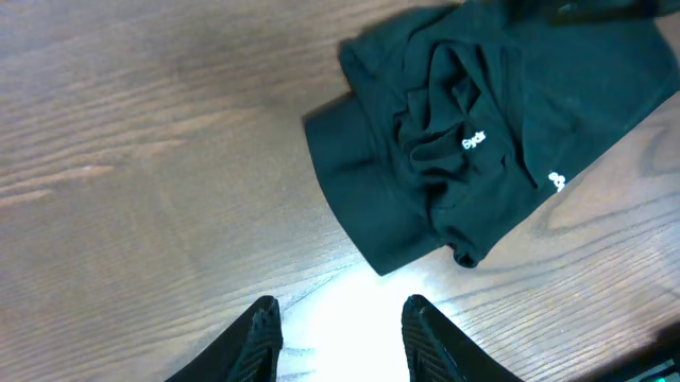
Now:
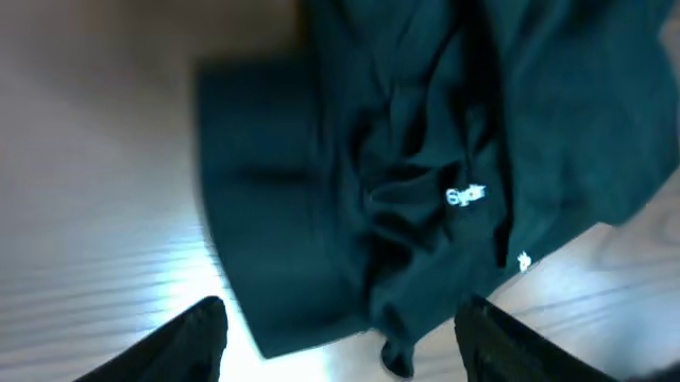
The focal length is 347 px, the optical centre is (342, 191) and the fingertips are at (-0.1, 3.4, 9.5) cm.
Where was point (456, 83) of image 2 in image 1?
[445, 77]
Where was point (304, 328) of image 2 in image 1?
[399, 251]
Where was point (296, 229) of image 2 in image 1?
[376, 193]
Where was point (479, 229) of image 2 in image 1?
[495, 162]
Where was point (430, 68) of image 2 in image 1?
[427, 76]
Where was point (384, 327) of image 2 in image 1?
[449, 236]
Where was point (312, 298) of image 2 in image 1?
[399, 232]
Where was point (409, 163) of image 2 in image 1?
[432, 133]
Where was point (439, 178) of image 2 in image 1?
[456, 136]
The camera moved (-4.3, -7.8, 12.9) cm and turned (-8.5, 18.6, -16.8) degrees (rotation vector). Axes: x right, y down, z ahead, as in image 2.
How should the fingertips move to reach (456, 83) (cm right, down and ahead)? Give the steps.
Same point in image 1: (445, 77)
Lens distortion: small
Without the rotation = (445, 77) rotated by (8.5, -18.6, 16.8) degrees = (369, 45)
Shift in x = 369 - 456 = -87 px
Pixels from centre = 369 - 342 = 27 px
Depth = (focal length * move right - pixels from centre * move ahead) / shift = (347 * (-4.3) - 27 * 12.9) / (-87) = (-1492.1 - 348.3) / (-87) = -1840.4 / (-87) = 21.2 cm
Right of the camera = (x - centre x) * depth / focal length = (456 - 342) * 21.2 / 347 = 7.0 cm
Down from the camera = (y - centre y) * depth / focal length = (83 - 191) * 21.2 / 347 = -6.6 cm
From the fingertips = (right, down, depth) - fingertips = (7.0, -6.6, 21.2) - (-0.1, 3.4, 9.5) = (7.1, -10.0, 11.7) cm
Between the fingers? no
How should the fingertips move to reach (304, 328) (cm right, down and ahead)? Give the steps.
Same point in image 1: (399, 251)
Lens distortion: small
Without the rotation = (399, 251) rotated by (8.5, -18.6, 16.8) degrees = (275, 197)
Shift in y = 197 - 328 = -131 px
Pixels from centre = 197 - 191 = 6 px
Depth = (focal length * move down - pixels from centre * move ahead) / shift = (347 * (-7.8) - 6 * 12.9) / (-131) = (-2706.6 - 77.4) / (-131) = -2784 / (-131) = 21.3 cm
Right of the camera = (x - centre x) * depth / focal length = (304 - 342) * 21.3 / 347 = -2.3 cm
Down from the camera = (y - centre y) * depth / focal length = (328 - 191) * 21.3 / 347 = 8.4 cm
From the fingertips = (right, down, depth) - fingertips = (-2.3, 8.4, 21.3) - (-0.1, 3.4, 9.5) = (-2.2, 5.0, 11.8) cm
Between the fingers? no
